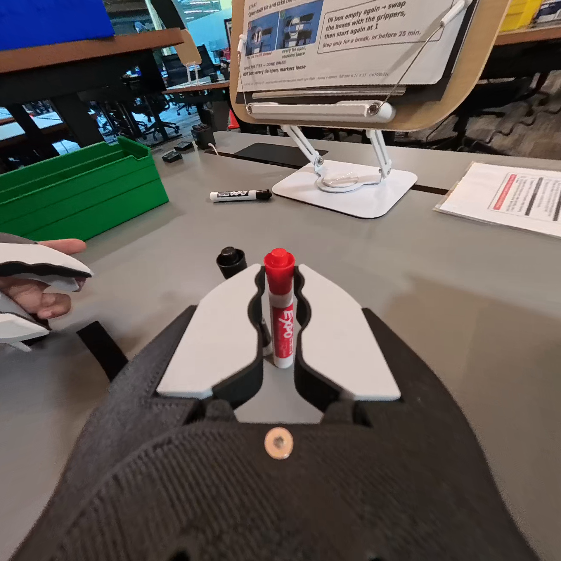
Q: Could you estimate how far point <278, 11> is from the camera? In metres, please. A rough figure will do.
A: The depth is 0.29 metres.
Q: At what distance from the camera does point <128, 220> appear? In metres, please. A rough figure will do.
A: Estimated at 0.47 metres.
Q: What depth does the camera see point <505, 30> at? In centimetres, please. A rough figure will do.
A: About 104 centimetres from the camera.
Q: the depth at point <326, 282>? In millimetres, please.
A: Maybe 112 millimetres.
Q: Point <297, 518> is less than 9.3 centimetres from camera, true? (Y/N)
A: Y
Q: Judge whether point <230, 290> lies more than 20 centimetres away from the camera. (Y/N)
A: N
